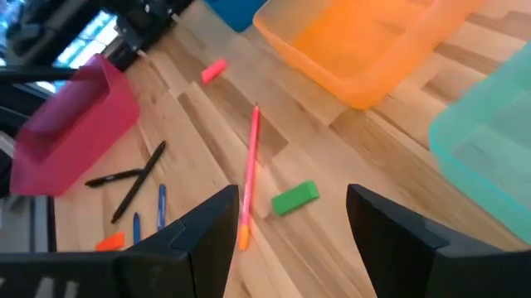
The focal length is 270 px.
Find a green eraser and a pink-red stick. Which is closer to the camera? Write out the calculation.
Green eraser: pixel (295, 199), depth ≈ 28.2 cm
Pink-red stick: pixel (251, 157), depth ≈ 33.4 cm
Compare the depths: 28.2 < 33.4
Closer: green eraser
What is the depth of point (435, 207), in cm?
22.7
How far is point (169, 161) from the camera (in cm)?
40.5
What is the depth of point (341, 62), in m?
0.336
